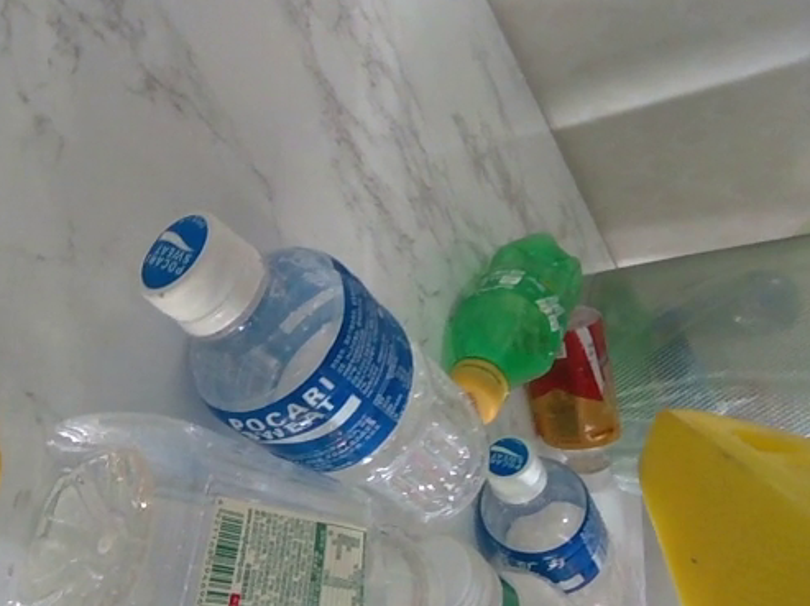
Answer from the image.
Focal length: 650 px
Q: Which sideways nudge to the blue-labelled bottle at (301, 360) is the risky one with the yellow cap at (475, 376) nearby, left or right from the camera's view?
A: Right.
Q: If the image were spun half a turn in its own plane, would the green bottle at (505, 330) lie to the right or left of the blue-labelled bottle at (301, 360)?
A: Left.
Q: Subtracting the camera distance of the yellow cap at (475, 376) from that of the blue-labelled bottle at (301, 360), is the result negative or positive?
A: Negative.
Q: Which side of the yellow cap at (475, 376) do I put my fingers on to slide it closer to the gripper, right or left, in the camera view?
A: Right.
